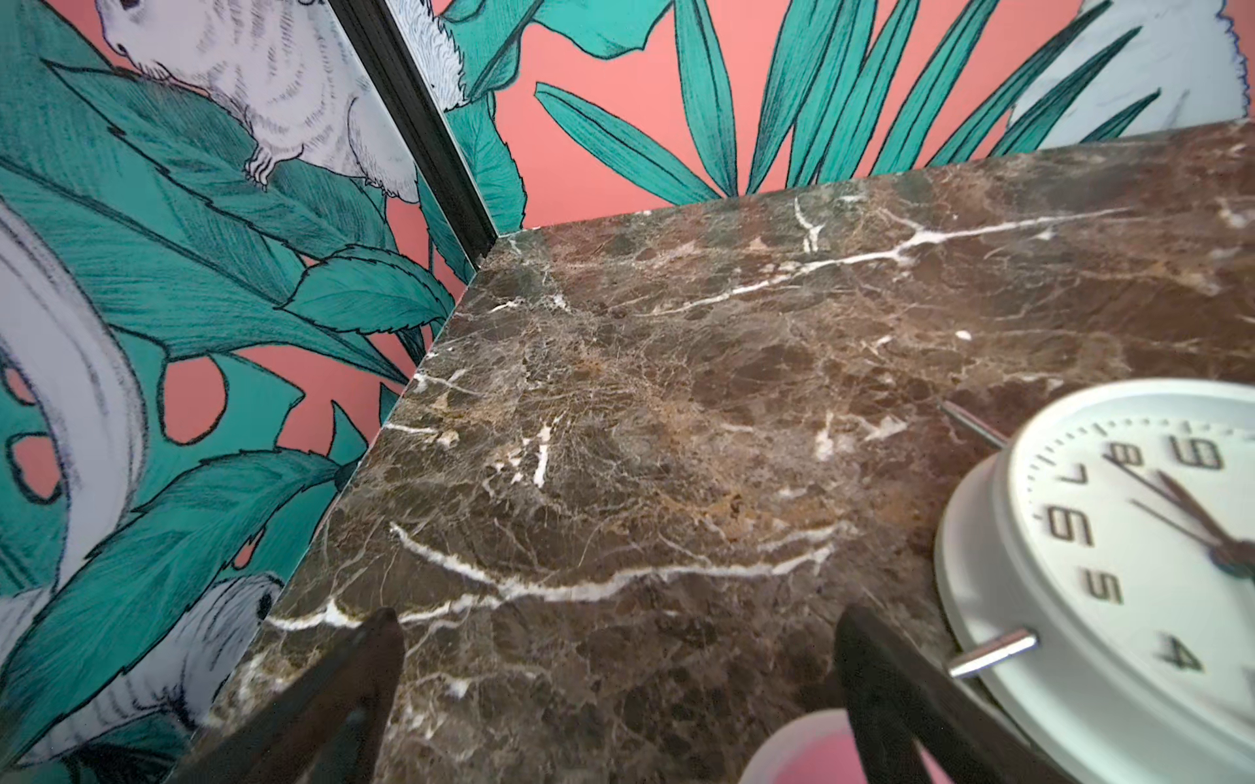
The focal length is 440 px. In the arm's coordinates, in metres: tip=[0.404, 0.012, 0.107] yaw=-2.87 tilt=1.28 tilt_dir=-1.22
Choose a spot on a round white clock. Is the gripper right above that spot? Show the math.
Round white clock: at (1119, 563)
Spot straight below the gripper: (679, 727)
Offset right in the image ≈ 0.130 m
Offset up in the image ≈ 0.020 m
Image right, in the arm's axes = (cos(yaw), sin(yaw)) = (cos(-2.87), sin(-2.87)) = (-0.963, -0.268)
Image up, in the arm's axes = (-sin(yaw), cos(yaw)) = (0.268, -0.963)
Move = offset right · image right + offset up · image up = 0.130 · (-0.963, -0.268) + 0.020 · (0.268, -0.963) = (-0.120, -0.054) m
New position = tip + move = (0.404, 0.012) + (-0.120, -0.054) = (0.284, -0.042) m
Distance to move = √((-0.120)² + (-0.054)²) = 0.132 m
Lined up (within 0.02 m)? 0.132 ≥ 0.02, so no
